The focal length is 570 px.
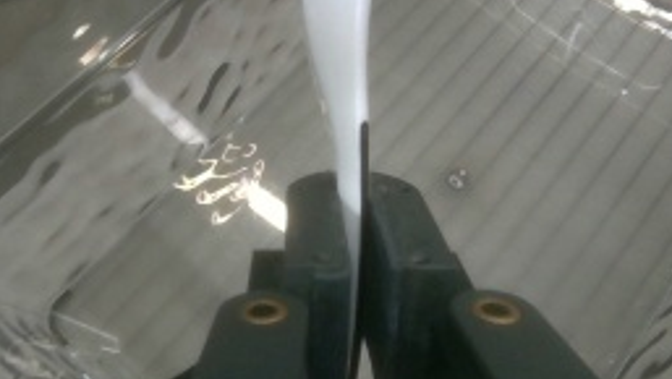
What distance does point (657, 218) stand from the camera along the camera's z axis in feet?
0.66

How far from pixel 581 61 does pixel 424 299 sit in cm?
18.2

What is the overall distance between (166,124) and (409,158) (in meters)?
0.09

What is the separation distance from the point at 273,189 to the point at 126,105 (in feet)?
0.21

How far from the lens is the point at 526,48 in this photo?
0.23 metres

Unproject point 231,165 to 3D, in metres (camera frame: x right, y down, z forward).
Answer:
(-0.038, -0.008, 0.201)

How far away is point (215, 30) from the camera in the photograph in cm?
16.0

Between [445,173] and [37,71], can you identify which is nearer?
[37,71]

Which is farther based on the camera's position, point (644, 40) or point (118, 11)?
point (644, 40)

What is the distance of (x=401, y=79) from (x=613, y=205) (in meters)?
0.09

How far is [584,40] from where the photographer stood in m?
0.23

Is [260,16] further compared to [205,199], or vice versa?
[205,199]

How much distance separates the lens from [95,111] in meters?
0.14

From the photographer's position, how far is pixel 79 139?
0.14 meters

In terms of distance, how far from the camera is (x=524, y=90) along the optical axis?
0.22 metres

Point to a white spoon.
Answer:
(349,11)

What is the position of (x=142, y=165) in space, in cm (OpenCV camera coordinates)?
(-6.0, -0.7, 17.3)

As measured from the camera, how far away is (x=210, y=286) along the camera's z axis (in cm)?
18.6
